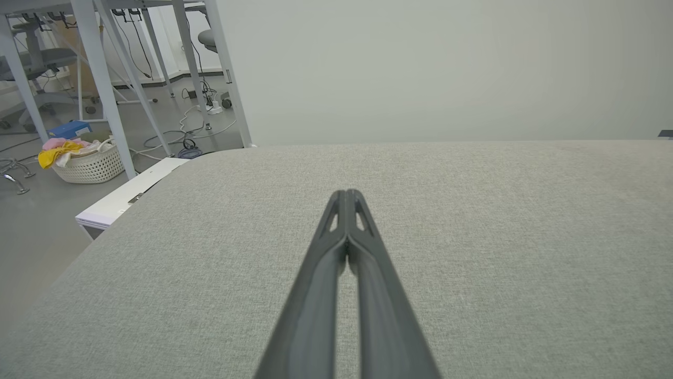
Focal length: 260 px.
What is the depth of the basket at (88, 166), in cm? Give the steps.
True size ~ 12.8 cm
Edges: (84, 156), (96, 183)
Size in the image = sqrt((96 - 84)**2 + (183 - 156)**2) = 30 px
Distance = focal length * true size / size in the image = 260 * 12.8 / 30 = 110.9 cm
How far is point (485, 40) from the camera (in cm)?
55.9
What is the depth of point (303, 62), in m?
0.627
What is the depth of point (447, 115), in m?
0.666
